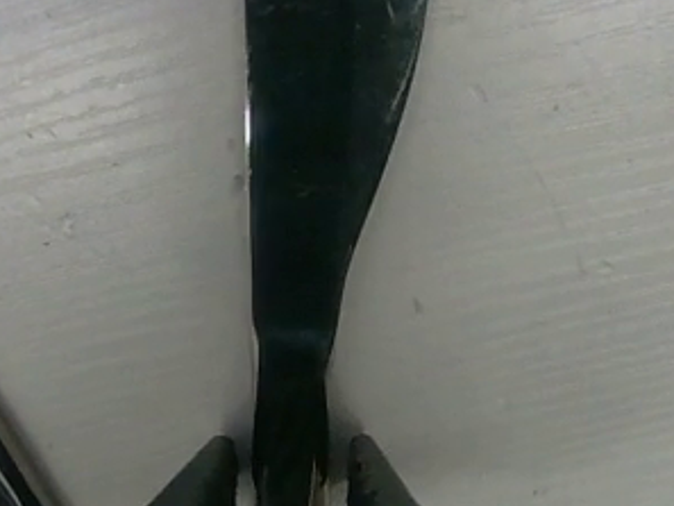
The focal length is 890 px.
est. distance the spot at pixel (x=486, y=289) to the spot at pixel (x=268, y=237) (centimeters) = 3.3
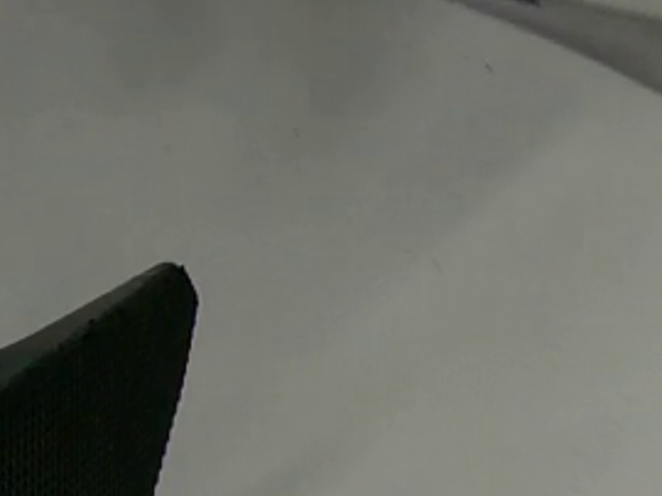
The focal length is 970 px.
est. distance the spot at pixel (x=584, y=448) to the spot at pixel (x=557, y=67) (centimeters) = 14.6
